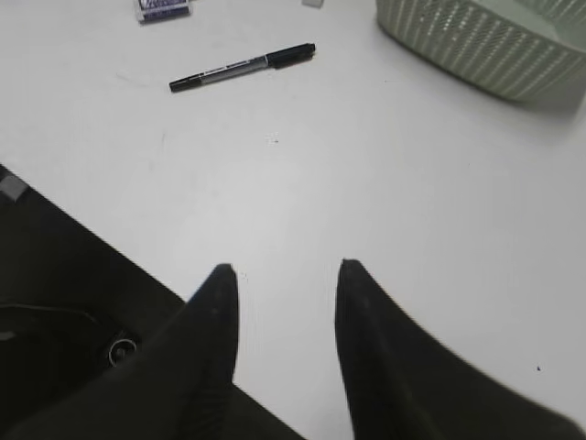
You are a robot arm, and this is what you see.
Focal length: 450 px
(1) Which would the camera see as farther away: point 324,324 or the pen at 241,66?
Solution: The pen at 241,66.
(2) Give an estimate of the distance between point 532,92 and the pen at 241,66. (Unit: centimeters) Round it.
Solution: ~25 centimeters.
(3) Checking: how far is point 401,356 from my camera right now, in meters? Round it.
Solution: ~0.08 meters.
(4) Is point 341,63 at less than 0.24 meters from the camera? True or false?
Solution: False.
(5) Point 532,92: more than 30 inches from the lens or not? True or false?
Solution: False.
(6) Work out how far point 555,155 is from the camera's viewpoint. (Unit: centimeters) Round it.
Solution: ~39 centimeters.
